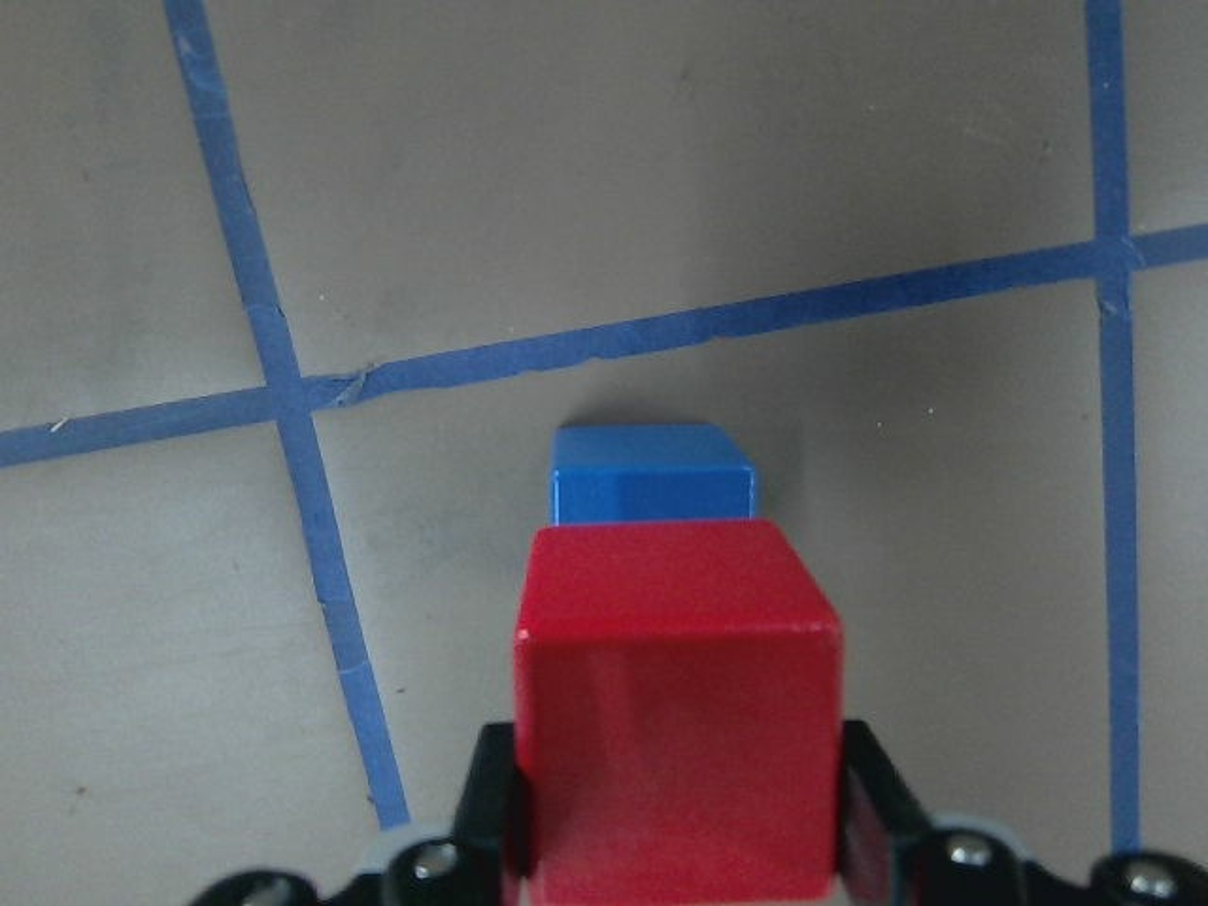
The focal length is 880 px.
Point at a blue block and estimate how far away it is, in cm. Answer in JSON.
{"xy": [618, 472], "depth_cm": 20.6}
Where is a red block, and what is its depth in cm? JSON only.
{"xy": [682, 642], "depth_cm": 13.2}
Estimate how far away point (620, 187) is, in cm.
23.7
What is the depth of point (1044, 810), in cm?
28.8
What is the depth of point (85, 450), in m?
0.247
